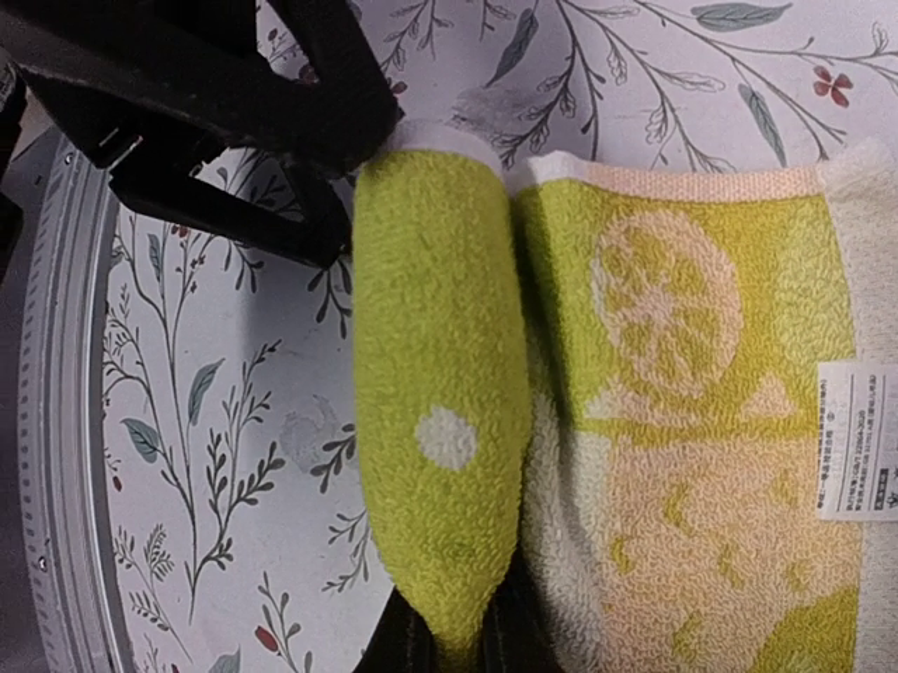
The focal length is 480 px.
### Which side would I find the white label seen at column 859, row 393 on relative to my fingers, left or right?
With the gripper as reference, the white label seen at column 859, row 393 sits to the right.

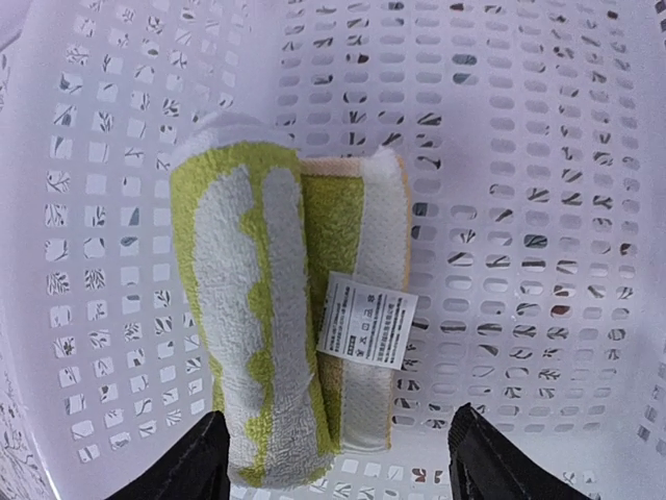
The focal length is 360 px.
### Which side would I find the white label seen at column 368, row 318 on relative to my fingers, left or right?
With the gripper as reference, the white label seen at column 368, row 318 sits to the right.

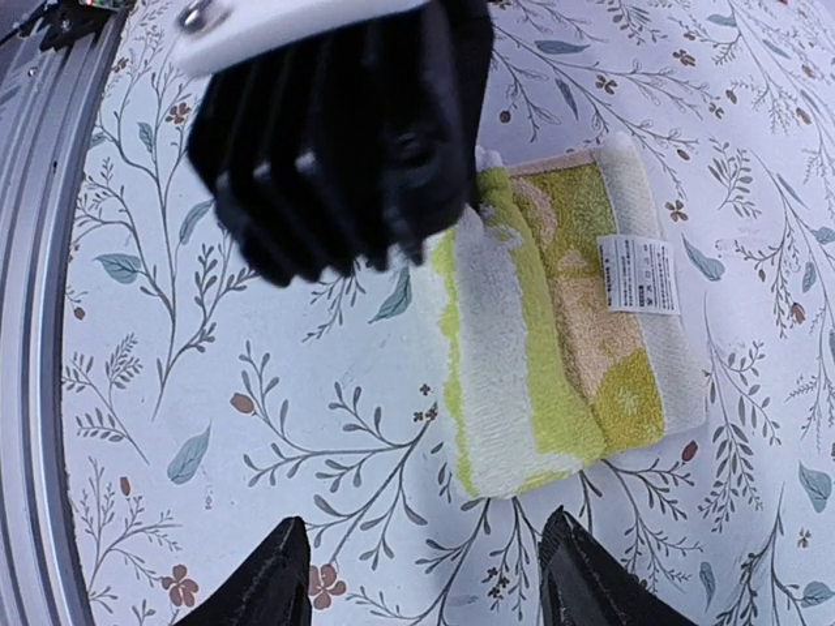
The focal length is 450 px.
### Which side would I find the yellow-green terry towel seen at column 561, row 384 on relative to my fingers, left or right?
With the gripper as reference, the yellow-green terry towel seen at column 561, row 384 sits to the right.

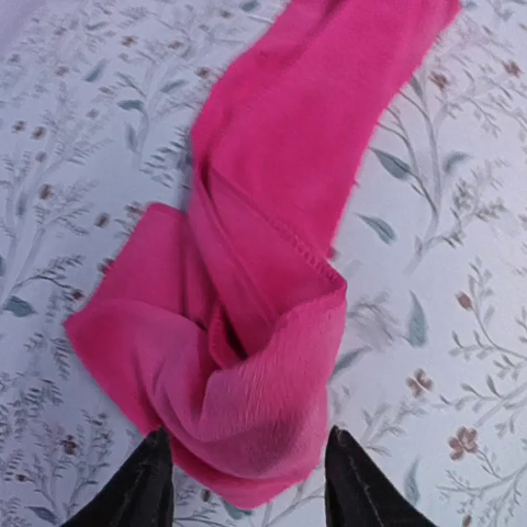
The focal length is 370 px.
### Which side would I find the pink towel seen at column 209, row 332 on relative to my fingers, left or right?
With the gripper as reference, the pink towel seen at column 209, row 332 sits to the left.

